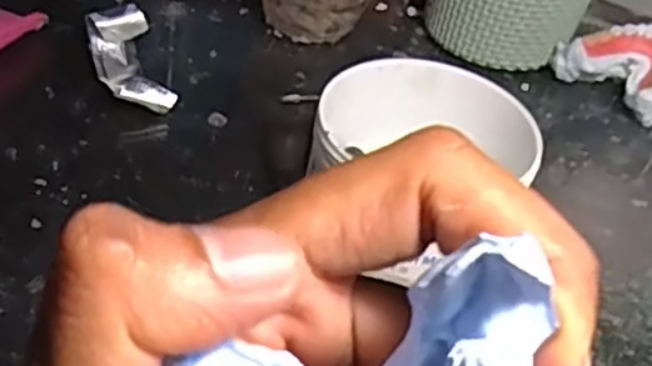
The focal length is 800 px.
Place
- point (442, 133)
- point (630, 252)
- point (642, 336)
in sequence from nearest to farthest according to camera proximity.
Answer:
point (442, 133)
point (642, 336)
point (630, 252)

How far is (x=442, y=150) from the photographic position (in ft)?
0.446

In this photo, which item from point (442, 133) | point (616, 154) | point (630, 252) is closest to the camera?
point (442, 133)

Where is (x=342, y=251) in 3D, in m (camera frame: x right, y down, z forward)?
(0.003, 0.012, 0.138)

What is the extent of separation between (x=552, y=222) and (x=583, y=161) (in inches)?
13.06

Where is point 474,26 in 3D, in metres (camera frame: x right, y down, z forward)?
(0.084, -0.090, 0.486)

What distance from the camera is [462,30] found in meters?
0.491

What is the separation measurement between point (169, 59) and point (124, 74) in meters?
0.036

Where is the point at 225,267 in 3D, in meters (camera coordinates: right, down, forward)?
(-0.014, 0.012, 0.114)

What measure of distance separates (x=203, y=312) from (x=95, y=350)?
0.016 meters

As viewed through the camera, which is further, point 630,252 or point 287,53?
point 287,53

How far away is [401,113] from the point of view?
0.388 metres

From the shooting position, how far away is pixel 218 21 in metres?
0.498

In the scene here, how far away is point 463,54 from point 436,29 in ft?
0.081

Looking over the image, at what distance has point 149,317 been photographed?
0.106 metres

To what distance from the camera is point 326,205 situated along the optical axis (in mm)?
137

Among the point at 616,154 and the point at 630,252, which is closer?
the point at 630,252

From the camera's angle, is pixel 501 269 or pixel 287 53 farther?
pixel 287 53

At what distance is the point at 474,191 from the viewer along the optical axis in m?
0.133

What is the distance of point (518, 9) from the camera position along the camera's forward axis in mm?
471

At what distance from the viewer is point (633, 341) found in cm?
35.9
